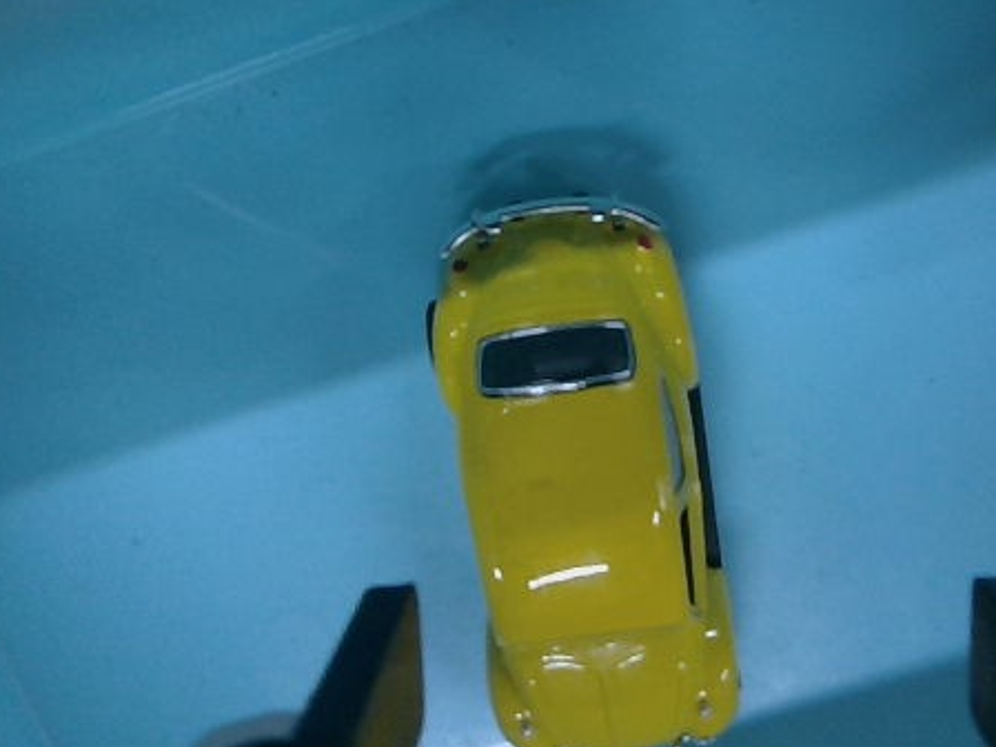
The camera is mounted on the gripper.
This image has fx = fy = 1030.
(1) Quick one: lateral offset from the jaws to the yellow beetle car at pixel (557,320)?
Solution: Left 2.1 centimetres.
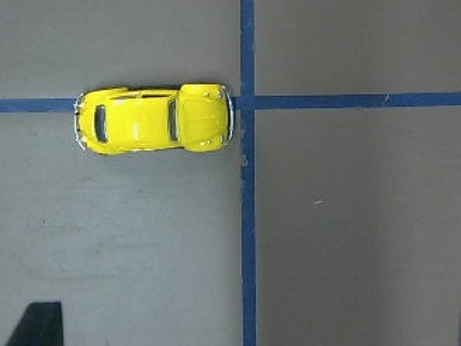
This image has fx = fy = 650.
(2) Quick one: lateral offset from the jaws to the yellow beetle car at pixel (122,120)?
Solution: Left 7.2 centimetres.
